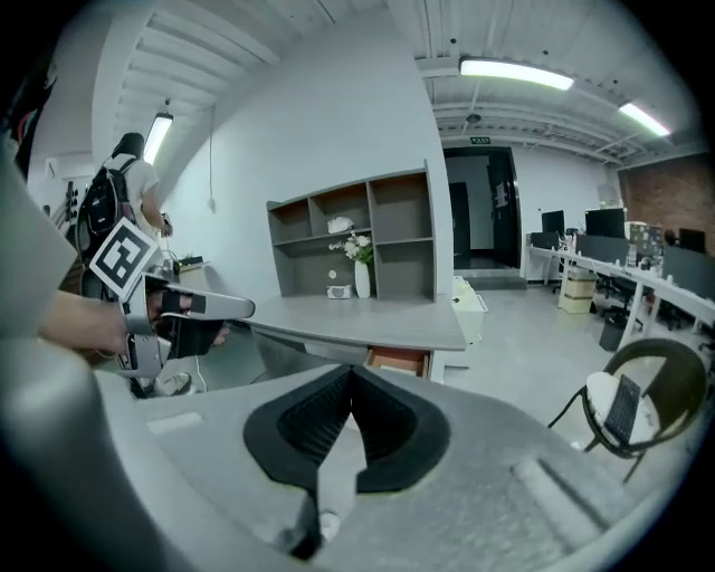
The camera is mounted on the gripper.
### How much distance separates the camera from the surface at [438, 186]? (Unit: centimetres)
Approx. 65.9 centimetres.

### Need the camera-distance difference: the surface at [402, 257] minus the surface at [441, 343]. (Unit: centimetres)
Approx. 39.4 centimetres.

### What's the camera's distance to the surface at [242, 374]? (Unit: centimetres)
Approx. 91.0 centimetres.

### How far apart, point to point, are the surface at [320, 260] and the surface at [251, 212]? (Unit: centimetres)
Approx. 69.2 centimetres.

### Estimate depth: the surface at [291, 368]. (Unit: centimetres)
Approx. 101.6 centimetres.

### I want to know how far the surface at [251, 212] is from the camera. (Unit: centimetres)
Approx. 109.1 centimetres.

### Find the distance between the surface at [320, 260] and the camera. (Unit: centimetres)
Approx. 98.6 centimetres.

